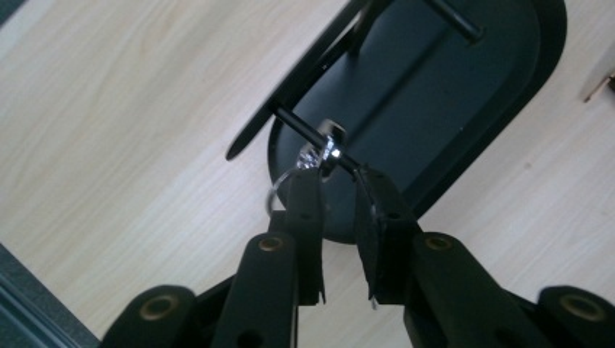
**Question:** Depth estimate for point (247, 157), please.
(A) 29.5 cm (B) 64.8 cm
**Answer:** A

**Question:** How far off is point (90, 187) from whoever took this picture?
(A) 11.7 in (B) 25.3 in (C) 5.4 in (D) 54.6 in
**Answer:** A

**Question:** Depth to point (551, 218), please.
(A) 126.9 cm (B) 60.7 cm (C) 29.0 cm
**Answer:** C

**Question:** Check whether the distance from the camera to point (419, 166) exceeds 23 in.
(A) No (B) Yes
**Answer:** A

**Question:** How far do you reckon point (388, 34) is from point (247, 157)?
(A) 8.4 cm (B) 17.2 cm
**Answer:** B

